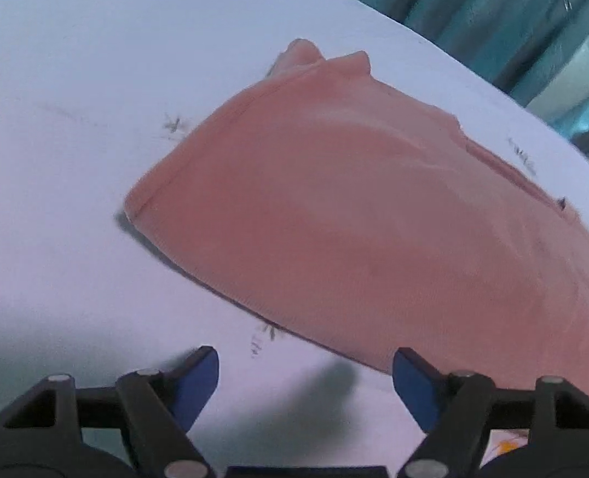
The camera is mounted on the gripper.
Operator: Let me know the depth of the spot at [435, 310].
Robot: 8.0 in
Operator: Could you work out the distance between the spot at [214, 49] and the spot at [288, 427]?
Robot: 10.6 in
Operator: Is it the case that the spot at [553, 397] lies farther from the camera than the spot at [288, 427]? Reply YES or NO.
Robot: NO
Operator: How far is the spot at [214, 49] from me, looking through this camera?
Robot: 11.4 in
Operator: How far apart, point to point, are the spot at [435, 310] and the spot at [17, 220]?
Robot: 8.2 in
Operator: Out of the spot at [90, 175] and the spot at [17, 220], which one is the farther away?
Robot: the spot at [90, 175]
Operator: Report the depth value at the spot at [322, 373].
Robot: 6.7 in
